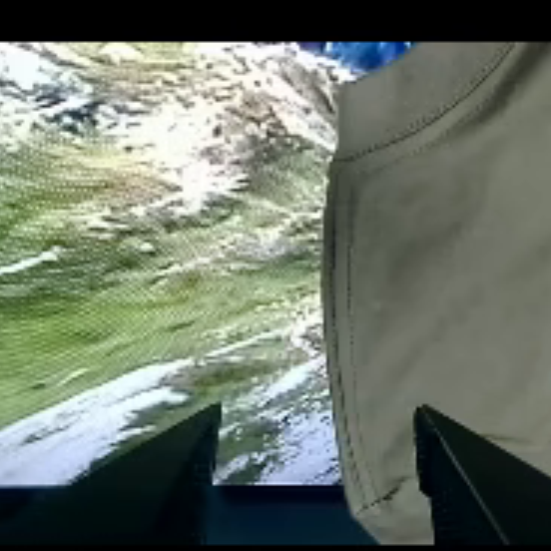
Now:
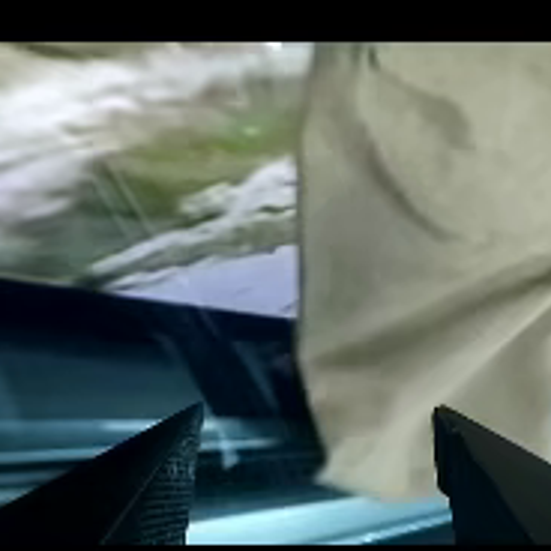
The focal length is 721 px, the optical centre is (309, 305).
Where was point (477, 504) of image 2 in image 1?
on the gripper
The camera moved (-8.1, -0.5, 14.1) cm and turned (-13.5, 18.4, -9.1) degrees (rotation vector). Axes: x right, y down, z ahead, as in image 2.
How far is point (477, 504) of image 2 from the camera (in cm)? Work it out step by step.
Match in image 1: it moves with the camera, so can't triangulate
Depth by eye ≈ 9.3 cm
